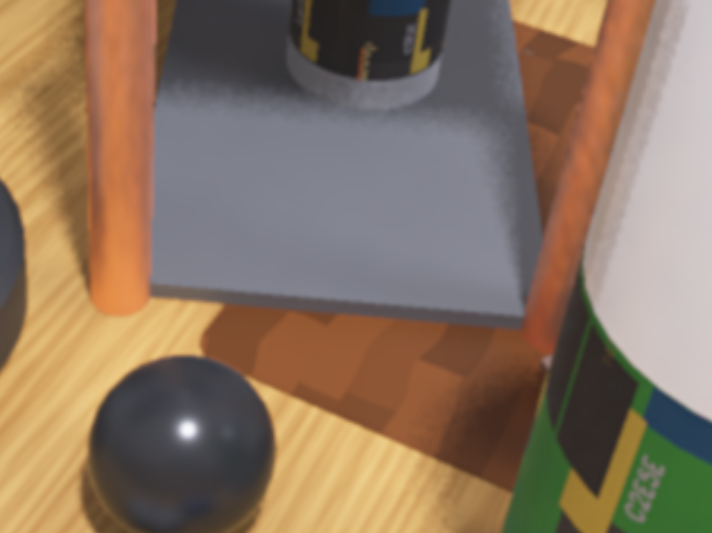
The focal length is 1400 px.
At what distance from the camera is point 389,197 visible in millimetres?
548

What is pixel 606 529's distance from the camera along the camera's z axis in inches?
12.44

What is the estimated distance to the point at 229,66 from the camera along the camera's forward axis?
0.600 meters

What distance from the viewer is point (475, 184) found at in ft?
1.835

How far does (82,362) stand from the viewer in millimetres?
478

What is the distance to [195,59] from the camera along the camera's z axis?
1.971ft

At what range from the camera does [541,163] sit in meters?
0.585

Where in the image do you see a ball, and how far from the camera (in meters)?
[181,450], 0.392 meters
